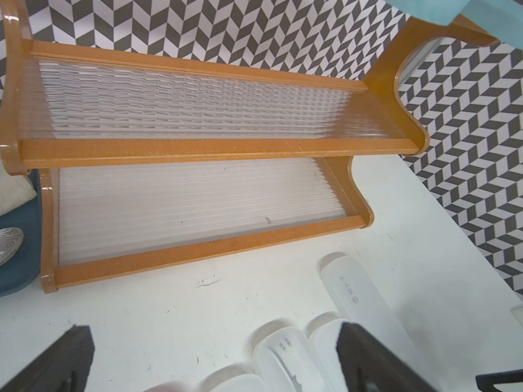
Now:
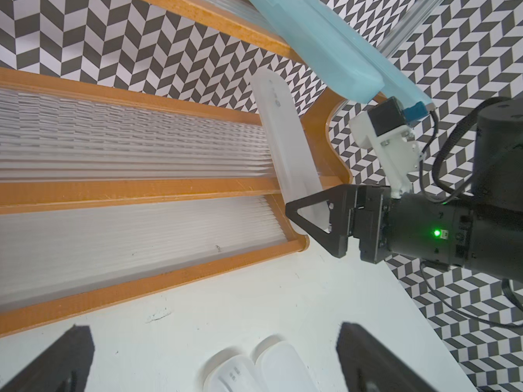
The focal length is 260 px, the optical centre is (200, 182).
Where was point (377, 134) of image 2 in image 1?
moved
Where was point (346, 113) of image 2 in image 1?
[423, 73]
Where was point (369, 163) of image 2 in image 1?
[455, 129]
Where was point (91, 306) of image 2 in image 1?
[143, 266]
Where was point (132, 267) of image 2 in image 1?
[182, 235]
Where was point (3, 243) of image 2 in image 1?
[70, 207]
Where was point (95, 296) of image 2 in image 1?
[147, 257]
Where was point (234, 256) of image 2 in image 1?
[287, 229]
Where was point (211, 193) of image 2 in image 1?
[257, 154]
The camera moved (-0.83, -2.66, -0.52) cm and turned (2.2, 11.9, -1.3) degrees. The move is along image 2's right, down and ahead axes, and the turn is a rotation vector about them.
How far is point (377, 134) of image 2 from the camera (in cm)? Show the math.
Same point in image 1: it moved, so can't triangulate
Estimated depth ≈ 26.0 cm
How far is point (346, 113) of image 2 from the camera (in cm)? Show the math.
Same point in image 1: (423, 73)
Lens distortion: small, but non-square pixels can throw off triangulation
Estimated depth ≈ 76.3 cm
